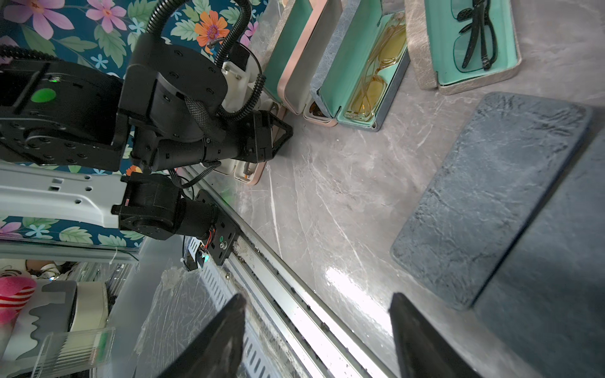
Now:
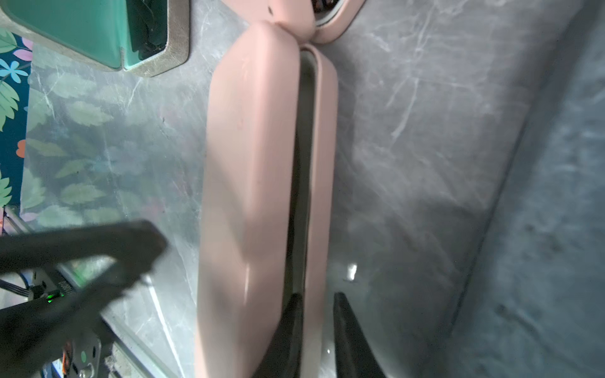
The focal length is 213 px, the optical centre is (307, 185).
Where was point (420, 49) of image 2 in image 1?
[436, 114]
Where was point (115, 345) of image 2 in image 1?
[240, 237]
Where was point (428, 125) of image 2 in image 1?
[433, 143]
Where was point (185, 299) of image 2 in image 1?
[292, 213]
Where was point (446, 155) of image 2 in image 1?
[438, 155]
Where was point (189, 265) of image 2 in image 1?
[299, 196]
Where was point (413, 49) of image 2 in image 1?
[433, 113]
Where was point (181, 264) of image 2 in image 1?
[294, 195]
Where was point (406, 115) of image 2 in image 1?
[425, 138]
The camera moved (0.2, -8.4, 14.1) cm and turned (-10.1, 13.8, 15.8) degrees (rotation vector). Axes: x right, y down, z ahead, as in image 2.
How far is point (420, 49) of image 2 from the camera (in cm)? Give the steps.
Match in image 1: (436, 114)
Lens distortion: small, but non-square pixels can throw off triangulation
Depth ~ 9.5 cm
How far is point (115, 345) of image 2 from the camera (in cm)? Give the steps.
Match in image 1: (240, 237)
Lens distortion: small, but non-square pixels can throw off triangulation
Depth ~ 20.7 cm
